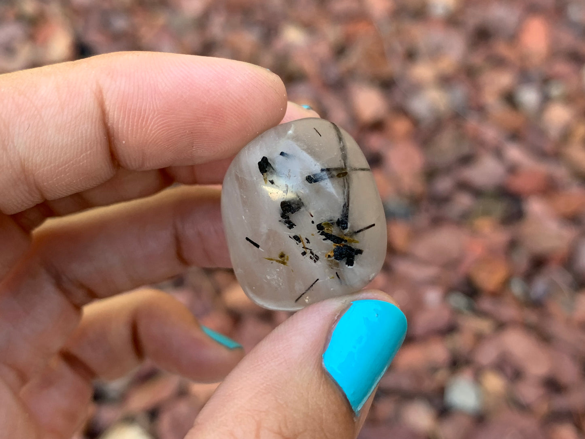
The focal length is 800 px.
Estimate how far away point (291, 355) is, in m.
0.113
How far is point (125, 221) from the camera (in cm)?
14.8
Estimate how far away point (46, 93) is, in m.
0.121
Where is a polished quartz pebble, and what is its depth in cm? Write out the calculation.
Pixel: (302, 216)
Endpoints: (300, 119), (305, 305)
Apparent span = √((305 − 300)² + (305 − 119)²) = 186 px
Actual span ≈ 2.8 cm
Depth = focal length × actual span / apparent span = 800 × 2.8 / 186 = 12.0 cm
